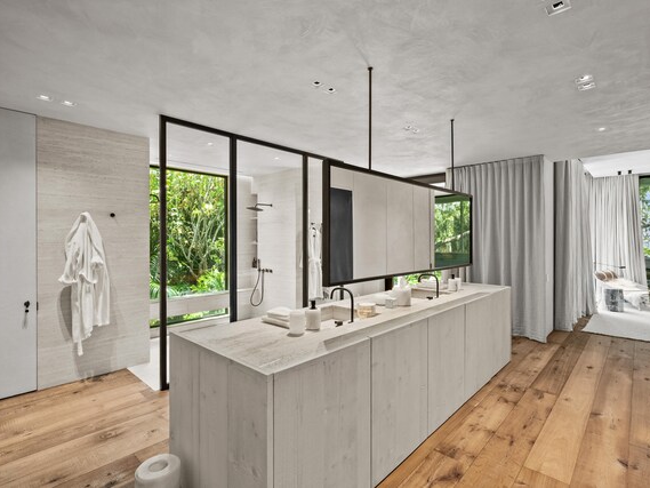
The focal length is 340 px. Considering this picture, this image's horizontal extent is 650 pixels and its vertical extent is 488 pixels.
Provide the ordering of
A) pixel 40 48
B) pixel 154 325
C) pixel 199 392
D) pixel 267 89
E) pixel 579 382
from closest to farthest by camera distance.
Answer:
pixel 199 392 → pixel 40 48 → pixel 267 89 → pixel 579 382 → pixel 154 325

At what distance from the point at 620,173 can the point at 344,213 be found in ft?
24.4

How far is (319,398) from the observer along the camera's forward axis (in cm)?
155

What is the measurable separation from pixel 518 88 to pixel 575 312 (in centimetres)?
459

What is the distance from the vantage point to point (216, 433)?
1606mm

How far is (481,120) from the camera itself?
3225mm

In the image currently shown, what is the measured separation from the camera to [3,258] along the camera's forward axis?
3.05 meters

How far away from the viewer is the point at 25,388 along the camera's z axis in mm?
3151

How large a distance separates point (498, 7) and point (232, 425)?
7.53ft

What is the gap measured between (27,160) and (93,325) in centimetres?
160

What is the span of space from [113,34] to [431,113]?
2.41 meters

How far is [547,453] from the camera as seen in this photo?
2184 millimetres

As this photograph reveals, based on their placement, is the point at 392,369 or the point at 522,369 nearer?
the point at 392,369

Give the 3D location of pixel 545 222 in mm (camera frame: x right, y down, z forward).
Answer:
(3028, -298, 4609)

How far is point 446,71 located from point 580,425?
2.76m

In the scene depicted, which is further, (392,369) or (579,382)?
(579,382)

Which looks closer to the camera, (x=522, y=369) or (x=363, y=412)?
(x=363, y=412)

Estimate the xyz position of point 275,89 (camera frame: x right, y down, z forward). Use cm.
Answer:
(-37, -116, 261)

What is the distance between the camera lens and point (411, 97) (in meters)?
2.72

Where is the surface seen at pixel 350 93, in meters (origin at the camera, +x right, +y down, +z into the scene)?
(0.20, -1.16, 2.65)

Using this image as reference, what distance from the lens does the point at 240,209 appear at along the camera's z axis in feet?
12.2

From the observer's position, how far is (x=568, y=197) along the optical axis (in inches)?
198

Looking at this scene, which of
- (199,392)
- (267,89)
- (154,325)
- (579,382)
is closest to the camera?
(199,392)
